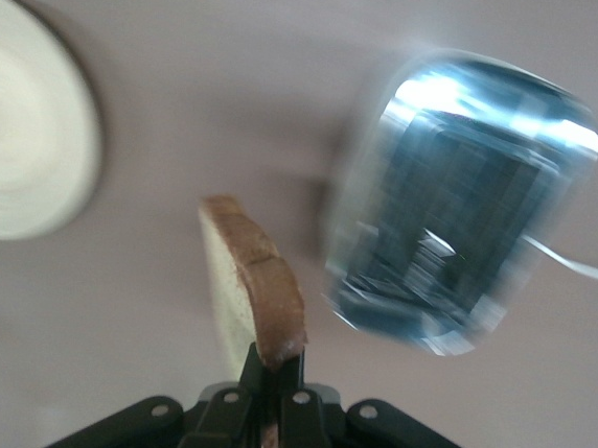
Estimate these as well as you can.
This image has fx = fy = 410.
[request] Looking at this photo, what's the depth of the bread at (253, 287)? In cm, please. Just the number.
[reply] 15.3
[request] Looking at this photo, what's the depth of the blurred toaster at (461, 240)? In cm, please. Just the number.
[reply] 36.2
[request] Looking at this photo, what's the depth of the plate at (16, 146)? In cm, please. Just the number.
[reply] 50.2
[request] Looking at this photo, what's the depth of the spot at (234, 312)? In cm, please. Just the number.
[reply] 18.3
